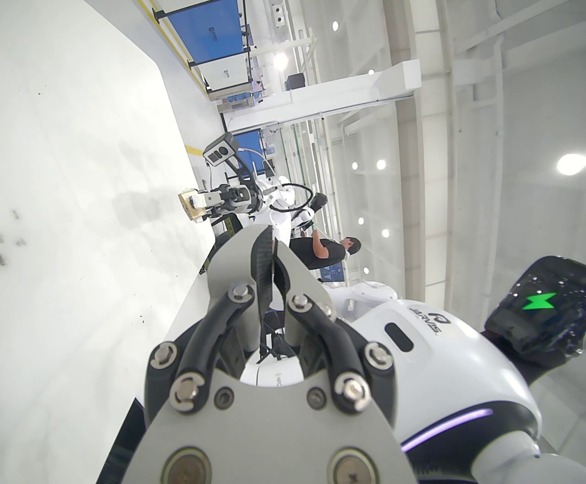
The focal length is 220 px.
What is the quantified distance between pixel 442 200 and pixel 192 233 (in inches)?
157.98

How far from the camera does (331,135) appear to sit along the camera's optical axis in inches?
214.77

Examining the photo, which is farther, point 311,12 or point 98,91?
point 311,12

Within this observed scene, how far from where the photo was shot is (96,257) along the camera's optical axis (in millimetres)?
274

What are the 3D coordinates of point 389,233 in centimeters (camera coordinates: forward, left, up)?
(471.2, -244.3, 22.8)

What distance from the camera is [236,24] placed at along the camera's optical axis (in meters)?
3.003

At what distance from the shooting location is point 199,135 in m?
3.426

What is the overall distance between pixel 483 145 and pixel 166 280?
3735 millimetres

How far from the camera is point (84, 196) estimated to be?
0.897ft

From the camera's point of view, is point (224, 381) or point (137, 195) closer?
point (224, 381)

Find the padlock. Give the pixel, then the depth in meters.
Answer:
[192, 207], 0.347 meters

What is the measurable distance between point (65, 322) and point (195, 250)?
0.422 m

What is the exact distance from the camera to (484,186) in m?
2.665

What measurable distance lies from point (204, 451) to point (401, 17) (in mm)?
4937

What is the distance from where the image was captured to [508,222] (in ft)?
8.048

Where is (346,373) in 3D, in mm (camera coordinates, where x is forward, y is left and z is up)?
(63, -20, -38)

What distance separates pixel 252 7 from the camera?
3.810 metres

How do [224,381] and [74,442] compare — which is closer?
[224,381]
